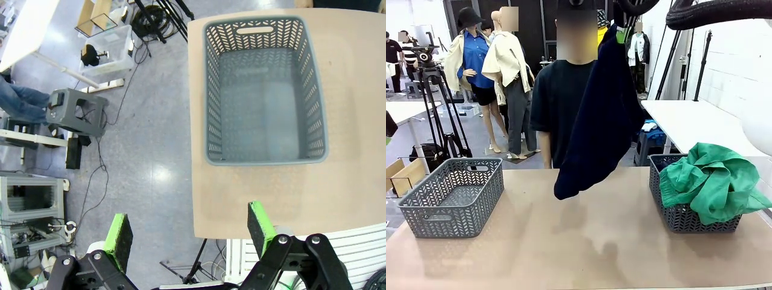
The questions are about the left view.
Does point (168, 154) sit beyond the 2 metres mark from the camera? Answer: No
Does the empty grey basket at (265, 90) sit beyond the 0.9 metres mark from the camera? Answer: No
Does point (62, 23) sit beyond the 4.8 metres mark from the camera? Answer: No
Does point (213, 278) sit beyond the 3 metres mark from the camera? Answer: No
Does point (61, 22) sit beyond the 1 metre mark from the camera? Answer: Yes
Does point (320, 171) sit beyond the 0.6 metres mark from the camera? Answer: No
